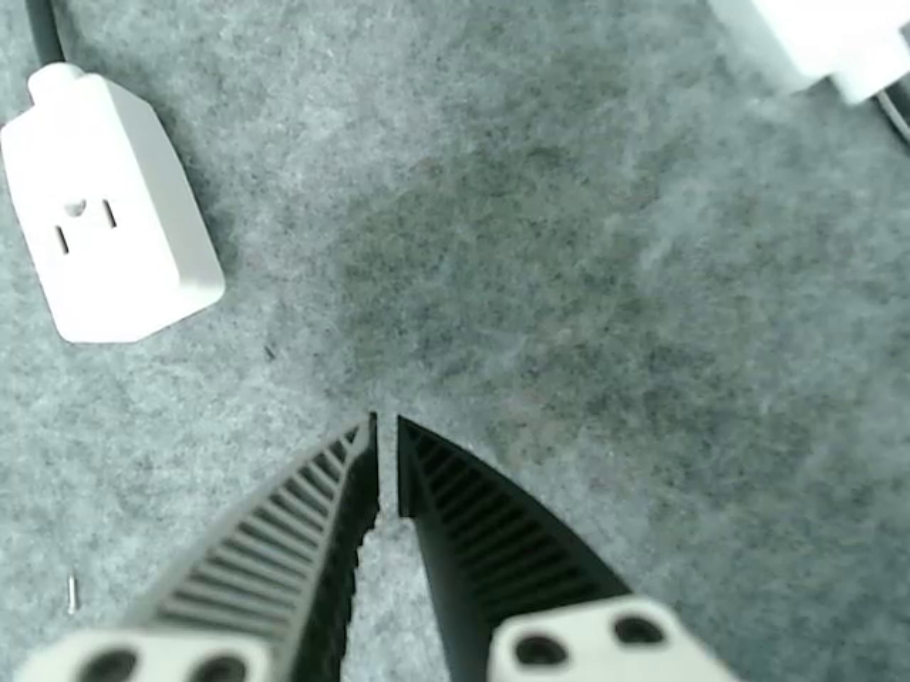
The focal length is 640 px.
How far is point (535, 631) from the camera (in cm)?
7.3
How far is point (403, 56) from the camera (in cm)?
13.3
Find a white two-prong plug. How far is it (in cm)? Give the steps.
Position in the image: (124, 259)
Opposite edges: (53, 64), (151, 333)
Size in the image = sqrt((151 - 53)^2 + (333 - 64)^2) = 286 px
Actual size ≈ 5.8 cm
Distance from the camera = focal length * actual size / size in the image = 640 * 5.8 / 286 = 13.0 cm
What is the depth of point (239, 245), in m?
0.14
